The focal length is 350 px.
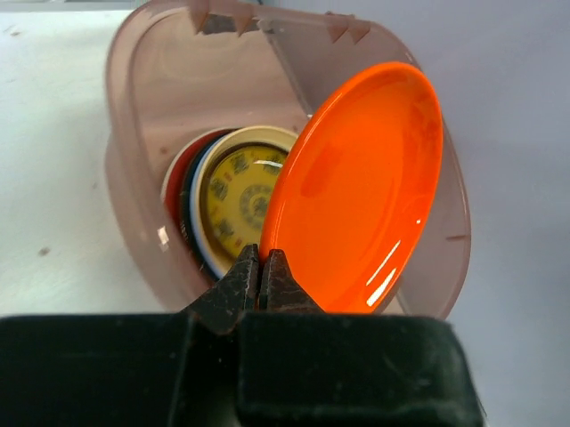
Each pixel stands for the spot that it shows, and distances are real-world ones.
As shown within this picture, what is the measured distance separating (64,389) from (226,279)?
2.91 inches

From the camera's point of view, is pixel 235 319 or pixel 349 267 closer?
pixel 235 319

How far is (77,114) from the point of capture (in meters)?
0.34

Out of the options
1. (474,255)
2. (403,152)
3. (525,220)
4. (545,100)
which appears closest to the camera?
(403,152)

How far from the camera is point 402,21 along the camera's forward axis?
45.4cm

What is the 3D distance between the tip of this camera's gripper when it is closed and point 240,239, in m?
0.22

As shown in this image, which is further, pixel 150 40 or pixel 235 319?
pixel 150 40

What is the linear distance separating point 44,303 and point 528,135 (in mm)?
535

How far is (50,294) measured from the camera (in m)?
0.29

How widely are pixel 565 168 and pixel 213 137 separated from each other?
1.335ft

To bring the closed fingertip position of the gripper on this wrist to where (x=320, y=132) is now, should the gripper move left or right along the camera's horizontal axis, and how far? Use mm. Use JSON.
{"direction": "right", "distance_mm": 23}

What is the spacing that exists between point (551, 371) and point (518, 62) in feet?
1.44

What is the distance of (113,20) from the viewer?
382 mm

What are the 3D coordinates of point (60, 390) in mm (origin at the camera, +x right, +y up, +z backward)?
(-19, -15, -30)

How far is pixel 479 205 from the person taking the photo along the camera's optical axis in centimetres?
48.0

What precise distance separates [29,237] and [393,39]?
0.44m

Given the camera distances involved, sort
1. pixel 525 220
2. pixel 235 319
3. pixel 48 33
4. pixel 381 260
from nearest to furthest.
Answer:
pixel 235 319, pixel 381 260, pixel 48 33, pixel 525 220

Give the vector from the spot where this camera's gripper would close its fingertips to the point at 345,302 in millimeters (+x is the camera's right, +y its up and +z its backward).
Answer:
(47, -37, -69)

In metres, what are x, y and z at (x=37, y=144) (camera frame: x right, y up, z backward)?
(-0.214, 0.065, -0.308)

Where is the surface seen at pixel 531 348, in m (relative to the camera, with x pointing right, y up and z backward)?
(0.377, -0.196, -0.515)

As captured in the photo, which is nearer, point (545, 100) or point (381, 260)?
point (381, 260)

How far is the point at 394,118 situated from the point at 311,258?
3.51 inches

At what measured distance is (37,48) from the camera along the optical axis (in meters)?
0.33

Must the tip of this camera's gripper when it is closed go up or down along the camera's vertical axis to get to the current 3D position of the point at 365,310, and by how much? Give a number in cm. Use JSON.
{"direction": "down", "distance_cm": 4.3}

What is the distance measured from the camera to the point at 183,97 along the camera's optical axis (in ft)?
1.35

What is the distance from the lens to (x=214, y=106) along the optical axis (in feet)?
1.43

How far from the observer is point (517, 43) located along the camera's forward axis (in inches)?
15.20
